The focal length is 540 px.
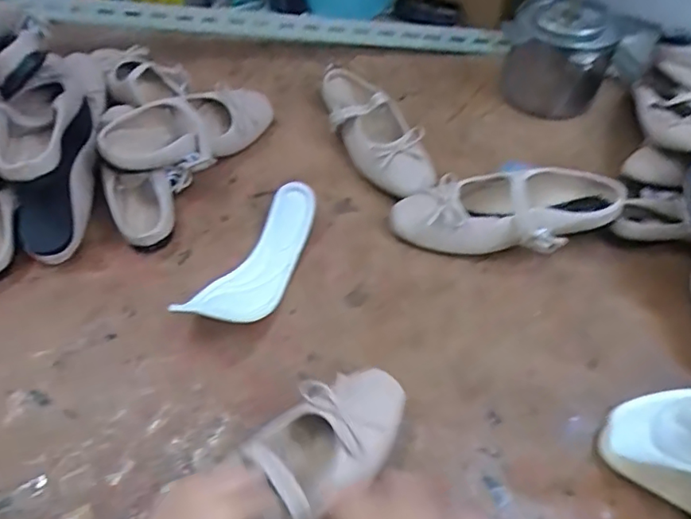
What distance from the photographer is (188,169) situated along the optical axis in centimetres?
65.6

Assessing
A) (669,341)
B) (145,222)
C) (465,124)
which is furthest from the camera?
(465,124)

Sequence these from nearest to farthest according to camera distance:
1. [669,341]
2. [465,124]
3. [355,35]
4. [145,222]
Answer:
[669,341] < [145,222] < [465,124] < [355,35]

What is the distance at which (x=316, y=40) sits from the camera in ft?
2.762

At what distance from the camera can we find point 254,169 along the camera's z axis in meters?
0.708

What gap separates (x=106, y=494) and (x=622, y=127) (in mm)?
752

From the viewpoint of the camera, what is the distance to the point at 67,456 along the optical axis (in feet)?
1.562

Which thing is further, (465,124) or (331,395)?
(465,124)

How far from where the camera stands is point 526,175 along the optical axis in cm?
60.1

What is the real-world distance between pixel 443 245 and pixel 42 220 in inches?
19.49

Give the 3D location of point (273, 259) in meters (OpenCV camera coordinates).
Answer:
(-0.081, 0.000, 0.604)

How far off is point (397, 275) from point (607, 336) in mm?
219

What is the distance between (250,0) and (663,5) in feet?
2.103

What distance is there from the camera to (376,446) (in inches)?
17.37

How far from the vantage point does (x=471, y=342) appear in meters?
0.550

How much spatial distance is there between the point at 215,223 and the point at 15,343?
0.246 meters

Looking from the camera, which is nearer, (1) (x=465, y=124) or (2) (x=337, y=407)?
(2) (x=337, y=407)

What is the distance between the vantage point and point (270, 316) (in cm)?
56.0

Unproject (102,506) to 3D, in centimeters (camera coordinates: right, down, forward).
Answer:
(-20.6, 20.9, 45.6)

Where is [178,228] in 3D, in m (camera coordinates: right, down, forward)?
(-0.201, -0.038, 0.650)

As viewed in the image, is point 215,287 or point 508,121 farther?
point 508,121

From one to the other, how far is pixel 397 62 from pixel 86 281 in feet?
1.842

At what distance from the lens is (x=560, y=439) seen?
484 mm
